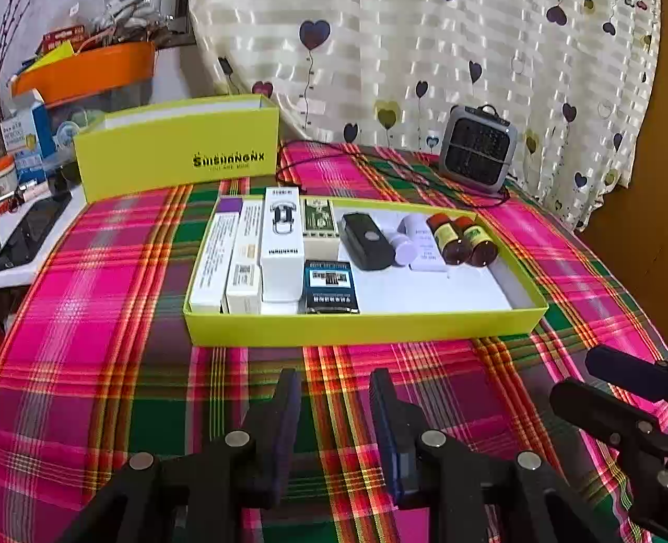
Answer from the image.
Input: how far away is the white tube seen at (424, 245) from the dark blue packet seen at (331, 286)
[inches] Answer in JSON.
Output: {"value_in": 4.6}
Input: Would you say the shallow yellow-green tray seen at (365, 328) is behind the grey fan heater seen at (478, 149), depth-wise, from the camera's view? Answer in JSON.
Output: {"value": false}
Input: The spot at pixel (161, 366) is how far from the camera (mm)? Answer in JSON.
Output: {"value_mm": 185}
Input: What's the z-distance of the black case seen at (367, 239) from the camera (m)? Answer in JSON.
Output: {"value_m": 0.277}
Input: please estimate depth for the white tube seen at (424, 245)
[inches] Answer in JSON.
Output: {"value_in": 11.8}
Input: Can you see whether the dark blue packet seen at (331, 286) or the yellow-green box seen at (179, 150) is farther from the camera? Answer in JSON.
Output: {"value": "yellow-green box"}
